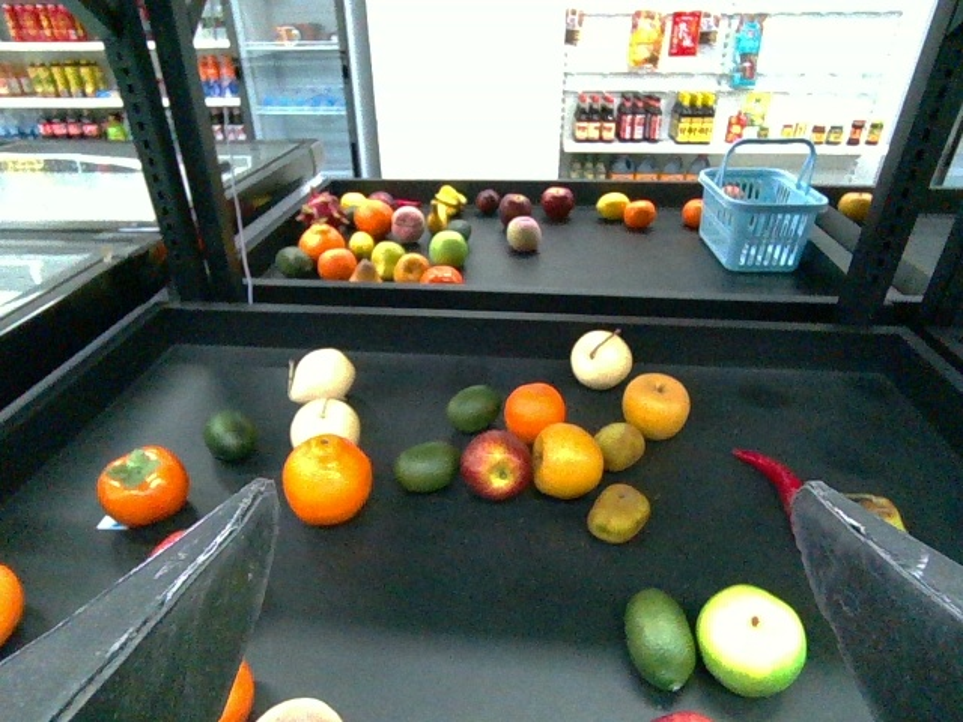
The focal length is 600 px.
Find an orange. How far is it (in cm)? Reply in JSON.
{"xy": [534, 411], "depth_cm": 73.8}
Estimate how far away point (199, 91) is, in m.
0.883
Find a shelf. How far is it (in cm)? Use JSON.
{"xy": [453, 634], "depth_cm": 54.9}
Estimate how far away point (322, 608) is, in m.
0.571
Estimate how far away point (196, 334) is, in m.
0.984
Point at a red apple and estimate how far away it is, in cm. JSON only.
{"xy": [495, 465], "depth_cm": 66.0}
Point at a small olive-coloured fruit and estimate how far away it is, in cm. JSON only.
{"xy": [617, 442], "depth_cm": 72.9}
